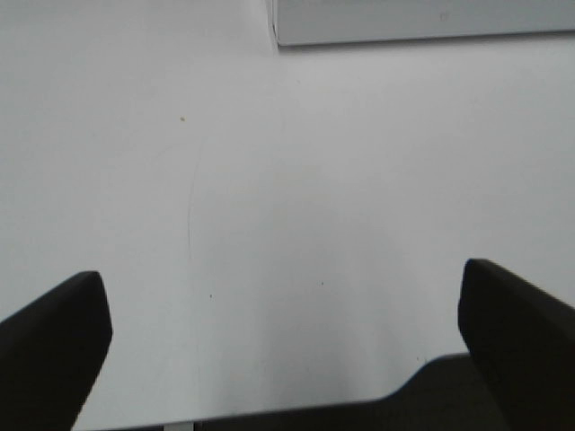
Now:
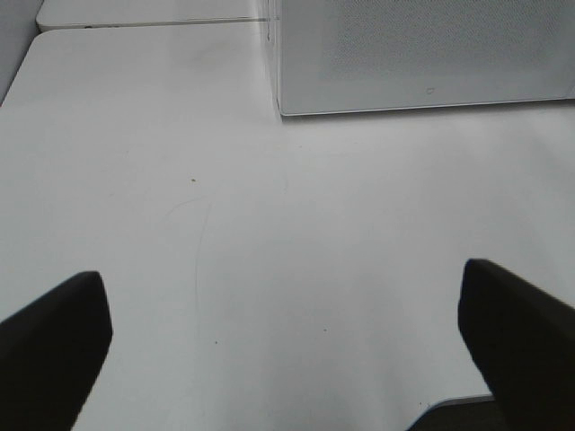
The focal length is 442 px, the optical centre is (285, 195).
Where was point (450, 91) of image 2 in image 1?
[468, 17]
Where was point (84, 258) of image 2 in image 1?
[68, 205]
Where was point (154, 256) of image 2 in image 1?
[143, 204]
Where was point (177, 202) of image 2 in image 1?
[165, 144]
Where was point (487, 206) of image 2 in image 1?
[499, 151]
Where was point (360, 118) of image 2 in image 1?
[366, 47]
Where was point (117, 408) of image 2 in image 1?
[109, 362]
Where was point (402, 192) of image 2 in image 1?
[408, 135]
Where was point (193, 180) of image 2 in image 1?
[182, 119]
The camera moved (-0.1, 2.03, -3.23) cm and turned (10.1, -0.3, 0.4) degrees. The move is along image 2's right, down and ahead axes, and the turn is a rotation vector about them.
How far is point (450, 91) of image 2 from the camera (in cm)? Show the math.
Match in image 1: (468, 17)
Lens distortion: small
Without the rotation = (468, 17) rotated by (-10.1, 0.3, -0.4) degrees = (460, 101)
Parallax in x = 460 - 450 = 10 px
Pixels from centre = 460 - 285 = 175 px
Depth = (focal length * move right - pixels from centre * move ahead) / parallax = (442 * (-0.1) - 175 * (-3.23)) / 10 = (-44.2 - (-565.25)) / 10 = 521.05 / 10 = 52.1 cm
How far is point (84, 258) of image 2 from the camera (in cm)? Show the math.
Match in image 1: (68, 205)
Lens distortion: small
Without the rotation = (68, 205) rotated by (-10.1, 0.3, -0.4) degrees = (67, 286)
Parallax in y = 286 - 258 = 28 px
Pixels from centre = 286 - 195 = 91 px
Depth = (focal length * move down - pixels from centre * move ahead) / parallax = (442 * 2.03 - 91 * (-3.23)) / 28 = (897.26 - (-293.93)) / 28 = 1191.19 / 28 = 42.5 cm
